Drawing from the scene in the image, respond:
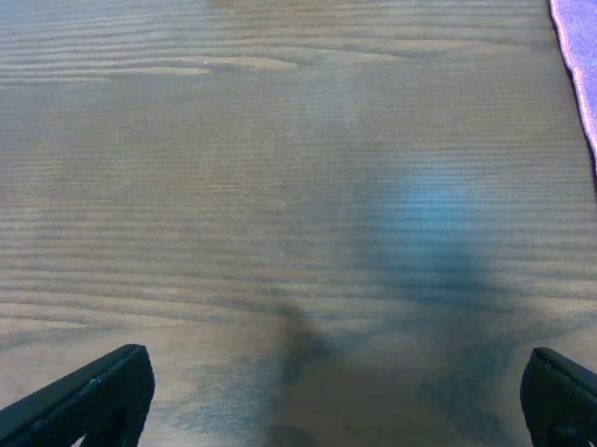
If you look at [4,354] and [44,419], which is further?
[4,354]

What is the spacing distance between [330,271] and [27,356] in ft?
0.498

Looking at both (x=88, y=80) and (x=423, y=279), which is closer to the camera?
(x=423, y=279)

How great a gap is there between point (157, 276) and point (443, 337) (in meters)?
0.145

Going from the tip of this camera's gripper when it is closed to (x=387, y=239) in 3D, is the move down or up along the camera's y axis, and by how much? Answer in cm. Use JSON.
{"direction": "up", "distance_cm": 2.6}

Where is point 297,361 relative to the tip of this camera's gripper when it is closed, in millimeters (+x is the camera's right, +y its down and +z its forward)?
(-7, 29, 87)

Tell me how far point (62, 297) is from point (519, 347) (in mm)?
224

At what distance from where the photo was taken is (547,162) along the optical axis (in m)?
0.213

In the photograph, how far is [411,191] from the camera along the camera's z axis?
217mm

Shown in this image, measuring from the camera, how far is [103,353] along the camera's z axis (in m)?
0.199

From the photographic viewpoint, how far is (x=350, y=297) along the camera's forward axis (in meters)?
0.193

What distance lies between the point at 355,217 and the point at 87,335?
145mm

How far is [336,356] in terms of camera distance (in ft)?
0.592

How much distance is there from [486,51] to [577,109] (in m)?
0.072

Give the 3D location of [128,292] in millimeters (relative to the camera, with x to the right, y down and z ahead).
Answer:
(-86, 35, 214)

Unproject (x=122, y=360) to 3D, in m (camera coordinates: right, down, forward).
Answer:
(-0.037, 0.029, 0.089)

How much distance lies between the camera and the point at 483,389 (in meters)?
0.163

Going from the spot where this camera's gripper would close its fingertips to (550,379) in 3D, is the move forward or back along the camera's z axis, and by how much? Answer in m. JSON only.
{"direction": "back", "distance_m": 0.017}

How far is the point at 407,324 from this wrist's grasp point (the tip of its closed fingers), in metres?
0.098

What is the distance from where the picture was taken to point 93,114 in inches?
11.32

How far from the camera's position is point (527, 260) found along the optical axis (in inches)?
7.38

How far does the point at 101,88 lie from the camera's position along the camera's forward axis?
0.987 feet

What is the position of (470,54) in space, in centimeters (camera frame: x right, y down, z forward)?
(11.7, -11.5, 26.4)

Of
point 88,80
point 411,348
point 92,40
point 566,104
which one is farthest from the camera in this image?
point 92,40

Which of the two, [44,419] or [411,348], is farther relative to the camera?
[411,348]

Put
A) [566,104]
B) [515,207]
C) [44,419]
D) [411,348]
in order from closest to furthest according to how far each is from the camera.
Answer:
[44,419]
[411,348]
[515,207]
[566,104]

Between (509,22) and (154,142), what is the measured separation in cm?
25.9
